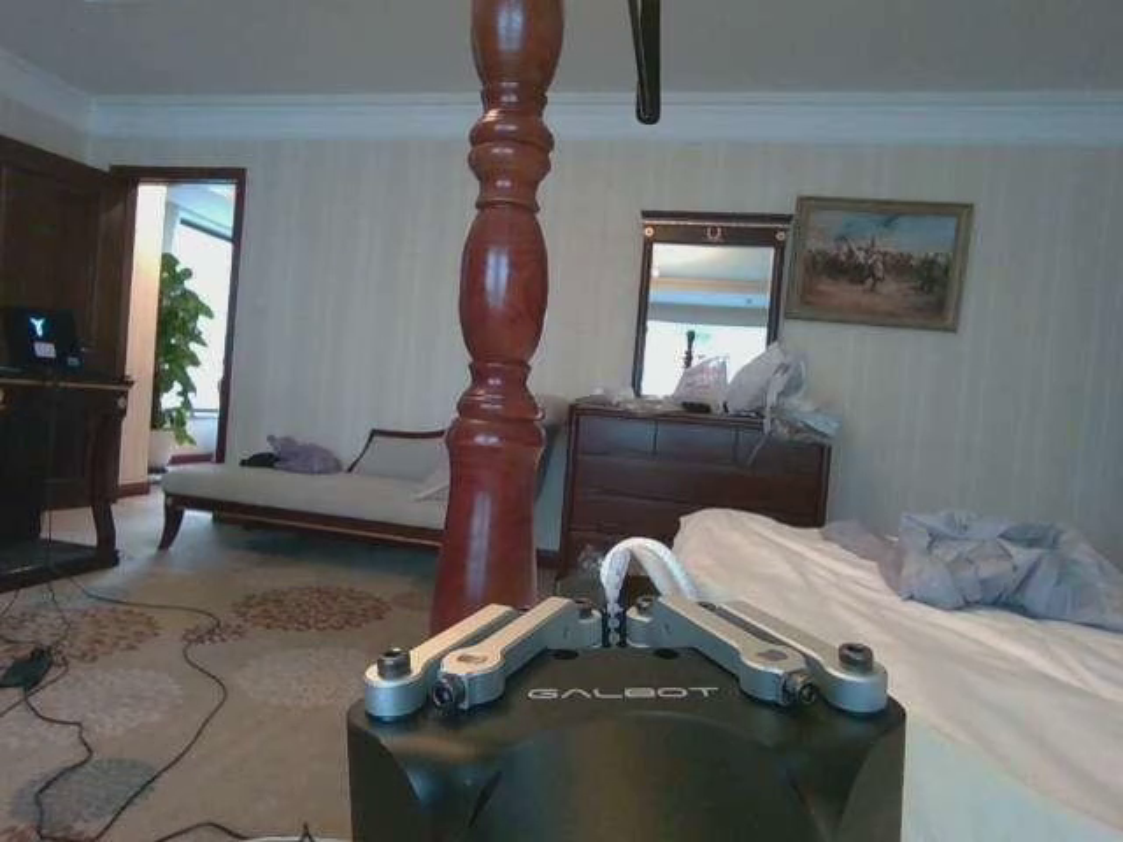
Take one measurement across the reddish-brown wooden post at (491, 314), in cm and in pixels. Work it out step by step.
Actual size ≈ 7.1 cm
Edges: (461, 313), (543, 318)
Size in the image = √((543 - 461)² + (318 - 313)²) = 82 px
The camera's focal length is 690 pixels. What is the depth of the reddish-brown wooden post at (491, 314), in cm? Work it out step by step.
Distance = focal length × actual size / size in the image = 690 × 7.1 / 82 = 59.7 cm
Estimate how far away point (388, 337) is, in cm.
381.5
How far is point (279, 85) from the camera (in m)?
3.758
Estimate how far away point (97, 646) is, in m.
2.079
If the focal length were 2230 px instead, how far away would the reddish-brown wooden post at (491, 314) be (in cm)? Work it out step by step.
Distance = focal length × actual size / size in the image = 2230 × 7.1 / 82 = 193.1 cm
